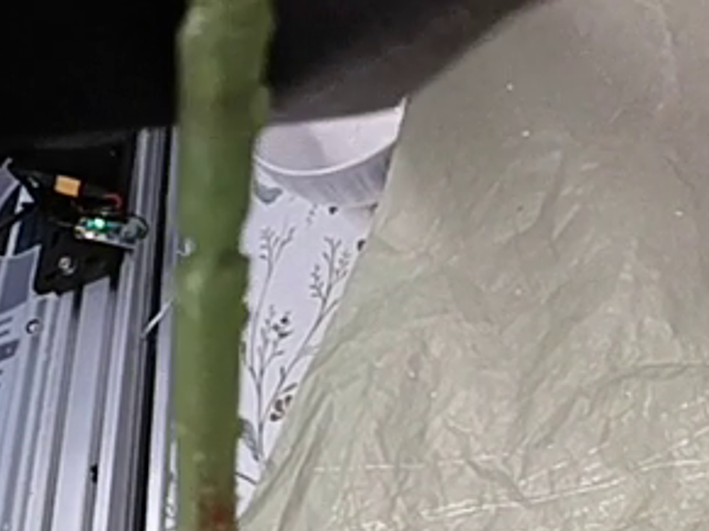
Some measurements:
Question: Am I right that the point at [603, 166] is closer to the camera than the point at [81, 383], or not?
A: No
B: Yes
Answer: B

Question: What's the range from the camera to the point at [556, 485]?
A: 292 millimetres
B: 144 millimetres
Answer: A

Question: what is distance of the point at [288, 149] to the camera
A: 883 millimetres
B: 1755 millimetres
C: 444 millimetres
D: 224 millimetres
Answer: C

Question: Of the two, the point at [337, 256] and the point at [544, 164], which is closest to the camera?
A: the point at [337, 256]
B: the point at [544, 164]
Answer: B

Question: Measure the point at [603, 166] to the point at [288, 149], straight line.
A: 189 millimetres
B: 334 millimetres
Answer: A

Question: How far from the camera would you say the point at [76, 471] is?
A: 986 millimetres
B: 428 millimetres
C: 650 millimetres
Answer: B

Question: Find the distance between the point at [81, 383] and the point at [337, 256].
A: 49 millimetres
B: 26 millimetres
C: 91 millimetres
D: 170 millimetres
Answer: D

